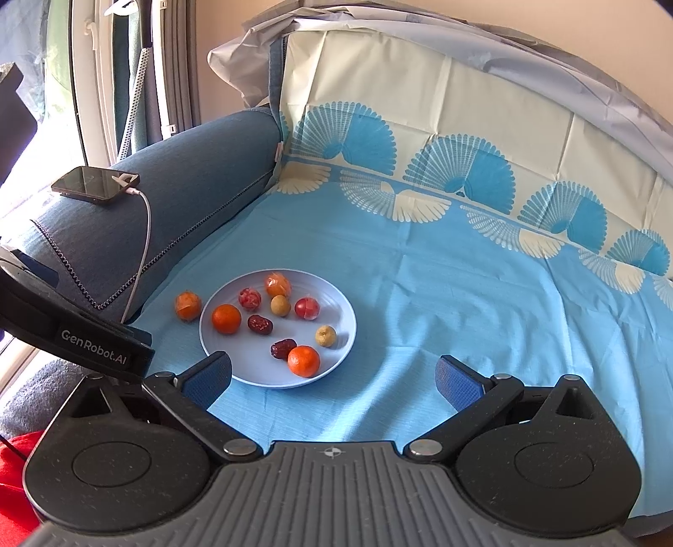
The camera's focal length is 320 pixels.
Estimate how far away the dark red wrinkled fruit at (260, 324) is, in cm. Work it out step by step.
Real span ≈ 3.4 cm
Edge pixels: (247, 319), (272, 330)
Span in pixels = sqrt((272 - 247)^2 + (330 - 319)^2) = 27 px
Distance from the camera = focal length * real span / span in pixels = 320 * 3.4 / 27 = 40.3 cm
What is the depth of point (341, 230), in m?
0.592
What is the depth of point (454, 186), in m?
0.680
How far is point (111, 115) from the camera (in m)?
0.790
